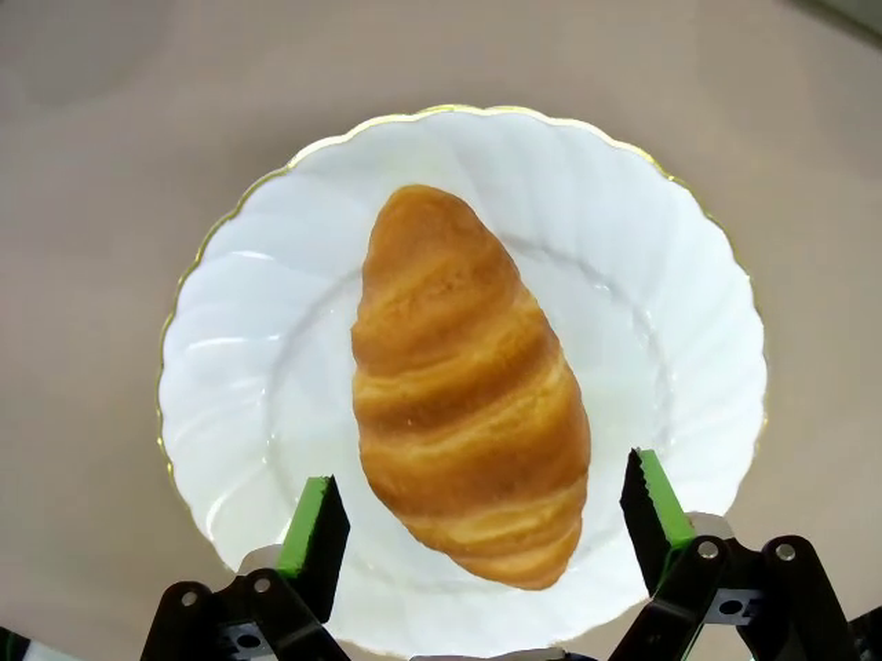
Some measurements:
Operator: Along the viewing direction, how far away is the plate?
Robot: Approximately 14.8 cm.
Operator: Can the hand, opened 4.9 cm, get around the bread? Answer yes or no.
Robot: No.
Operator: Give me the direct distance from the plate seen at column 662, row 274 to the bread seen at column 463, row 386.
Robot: Approximately 7.6 cm.
